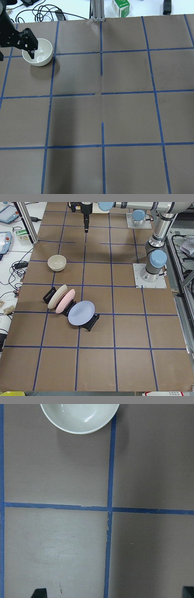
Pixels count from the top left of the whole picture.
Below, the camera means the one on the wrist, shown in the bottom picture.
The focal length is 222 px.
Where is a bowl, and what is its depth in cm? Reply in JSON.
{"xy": [80, 412], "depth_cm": 45.8}
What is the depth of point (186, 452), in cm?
45.9
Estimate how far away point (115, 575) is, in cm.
50.2
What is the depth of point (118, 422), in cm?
45.7
